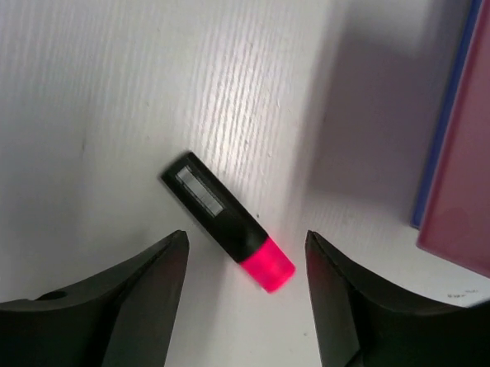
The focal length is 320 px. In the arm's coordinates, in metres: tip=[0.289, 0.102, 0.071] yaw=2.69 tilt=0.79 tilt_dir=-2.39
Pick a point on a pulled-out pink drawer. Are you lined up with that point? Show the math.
Pulled-out pink drawer: at (472, 226)
Spot straight below the gripper: (221, 217)
Offset right in the image ≈ 0.083 m
Offset up in the image ≈ 0.010 m (measured in the arm's xy plane; from this camera angle, the point appears below the landing spot)
Image right, in the arm's axes = (cos(yaw), sin(yaw)) = (cos(2.69), sin(2.69)) = (-0.900, 0.436)
Image up, in the arm's axes = (-sin(yaw), cos(yaw)) = (-0.436, -0.900)
Move = offset right · image right + offset up · image up = 0.083 · (-0.900, 0.436) + 0.010 · (-0.436, -0.900) = (-0.079, 0.027) m
Target = tip + move = (0.289, 0.102) + (-0.079, 0.027) = (0.210, 0.129) m
Distance to move = √((-0.079)² + 0.027²) = 0.083 m
Lined up (within 0.02 m)? 0.083 ≥ 0.02, so no
